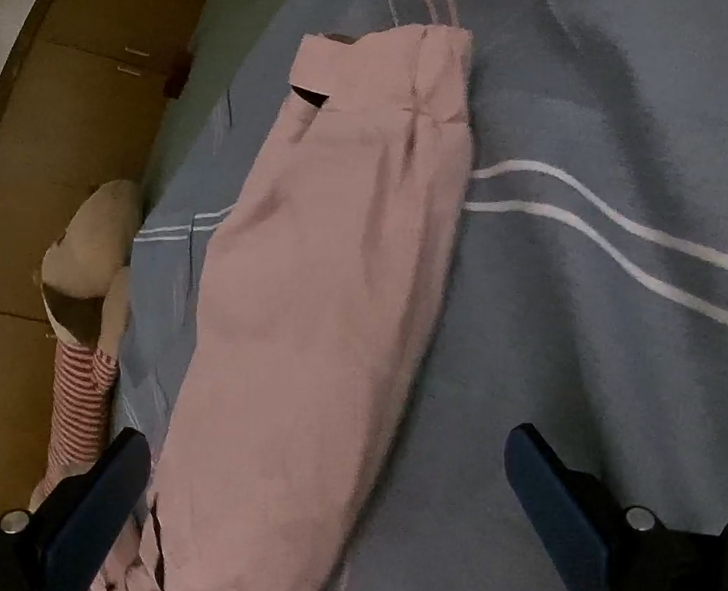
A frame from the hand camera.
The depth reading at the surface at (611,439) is 9.3 centimetres.
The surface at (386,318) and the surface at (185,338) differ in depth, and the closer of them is the surface at (386,318).
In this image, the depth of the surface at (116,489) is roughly 7.9 centimetres.
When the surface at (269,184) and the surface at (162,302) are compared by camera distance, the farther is the surface at (162,302).
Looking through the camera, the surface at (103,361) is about 72.8 centimetres away.
